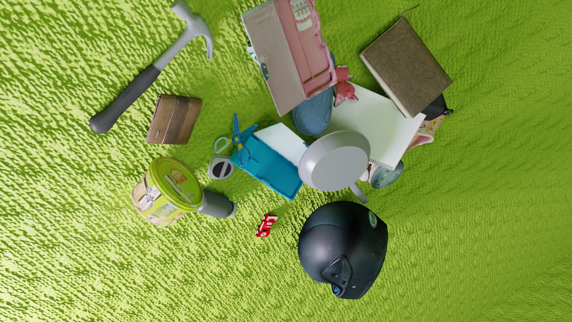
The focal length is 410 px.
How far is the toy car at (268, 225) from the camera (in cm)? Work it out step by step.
Opposite edges: (271, 214), (259, 237)
Physical span across the line of sight ≈ 7.6 cm
Span in pixels = √((271 - 259)² + (237 - 214)²) = 26 px
Depth = focal length × physical span / span in pixels = 410 × 7.6 / 26 = 119.8 cm
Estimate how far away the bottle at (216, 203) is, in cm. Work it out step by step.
Opposite edges: (202, 199), (236, 210)
Physical span across the line of sight ≈ 9.2 cm
Span in pixels = √((236 - 202)² + (210 - 199)²) = 36 px
Depth = focal length × physical span / span in pixels = 410 × 9.2 / 36 = 104.8 cm
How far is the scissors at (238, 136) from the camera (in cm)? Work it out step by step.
Opposite edges: (236, 113), (215, 153)
Physical span across the line of sight ≈ 10.5 cm
Span in pixels = √((236 - 215)² + (153 - 113)²) = 45 px
Depth = focal length × physical span / span in pixels = 410 × 10.5 / 45 = 95.7 cm
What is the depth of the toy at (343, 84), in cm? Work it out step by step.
Opposite edges: (343, 65), (352, 102)
Physical span across the line of sight ≈ 9.5 cm
Span in pixels = √((352 - 343)² + (102 - 65)²) = 38 px
Depth = focal length × physical span / span in pixels = 410 × 9.5 / 38 = 102.5 cm
